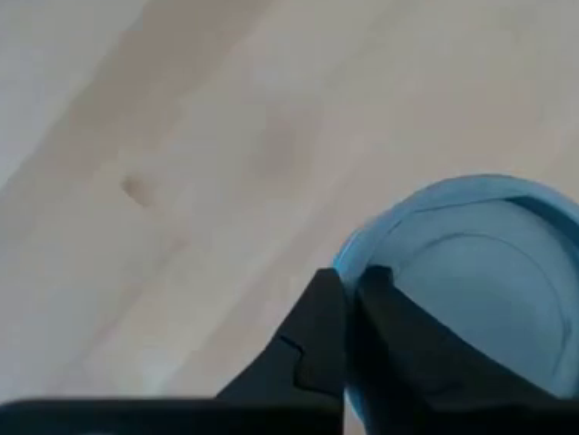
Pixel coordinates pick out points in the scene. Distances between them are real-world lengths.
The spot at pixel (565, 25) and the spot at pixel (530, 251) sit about 0.234 m from each other.
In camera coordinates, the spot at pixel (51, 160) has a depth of 0.266 m.
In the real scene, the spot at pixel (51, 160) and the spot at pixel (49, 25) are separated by 0.070 m, point to point.
